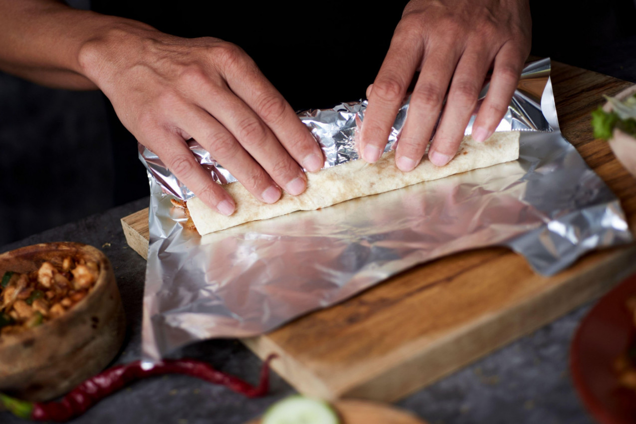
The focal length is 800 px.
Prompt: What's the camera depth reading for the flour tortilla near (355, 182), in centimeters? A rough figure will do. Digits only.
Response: 56

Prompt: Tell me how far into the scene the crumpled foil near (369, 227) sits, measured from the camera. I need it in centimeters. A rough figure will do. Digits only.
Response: 52

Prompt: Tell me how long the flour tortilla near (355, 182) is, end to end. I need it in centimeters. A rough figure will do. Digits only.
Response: 23

